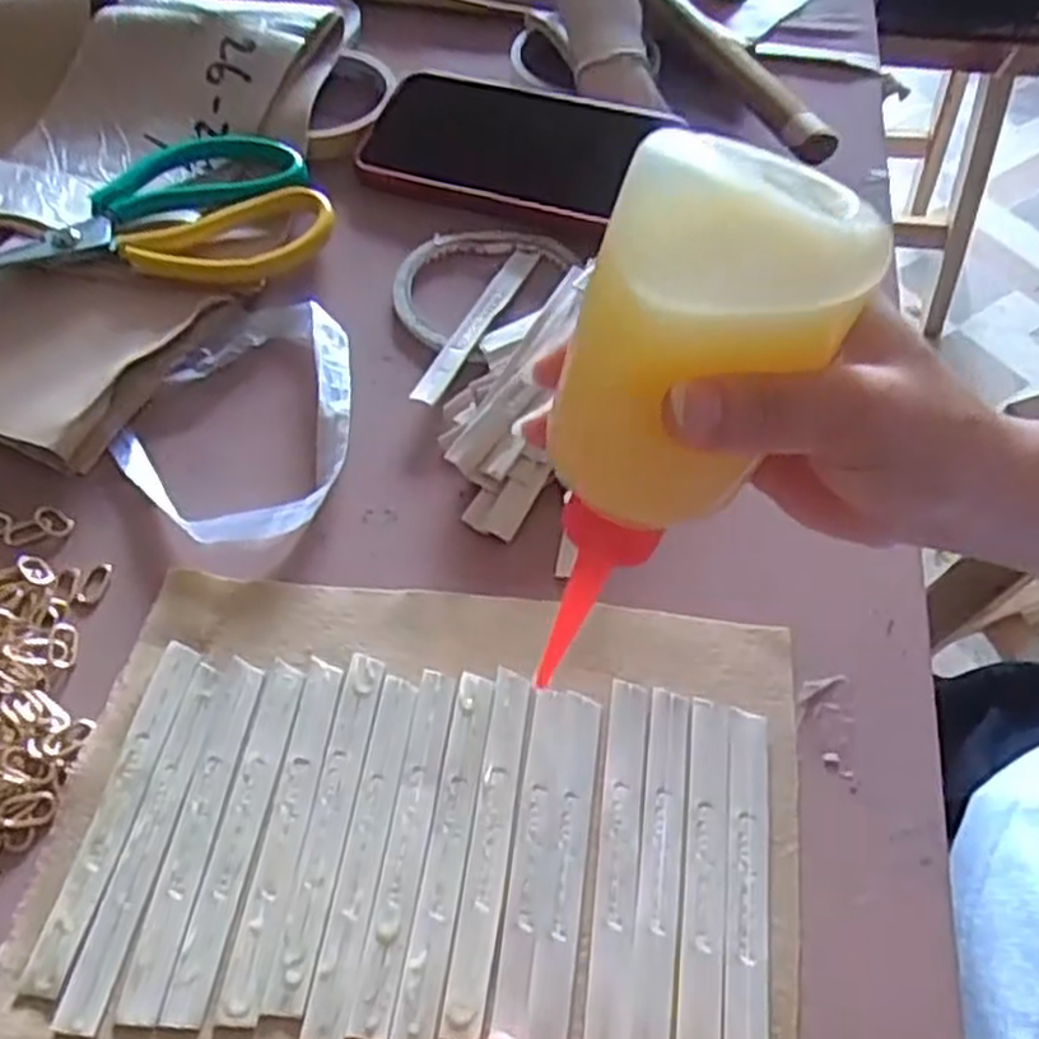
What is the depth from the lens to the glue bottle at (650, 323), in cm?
24.8
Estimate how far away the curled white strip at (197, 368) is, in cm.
39.1
